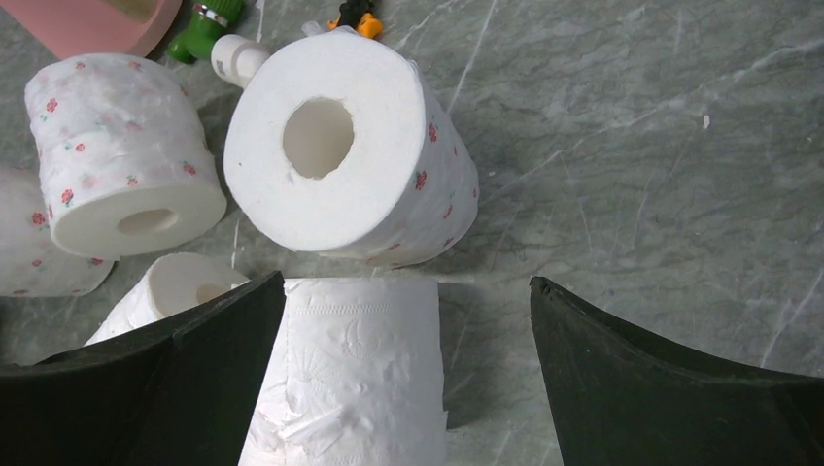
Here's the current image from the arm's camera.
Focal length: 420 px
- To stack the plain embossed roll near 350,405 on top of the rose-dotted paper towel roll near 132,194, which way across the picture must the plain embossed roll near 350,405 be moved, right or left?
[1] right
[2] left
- [2]
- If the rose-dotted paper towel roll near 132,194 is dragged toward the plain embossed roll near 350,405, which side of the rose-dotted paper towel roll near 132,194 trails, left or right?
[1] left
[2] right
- [1]
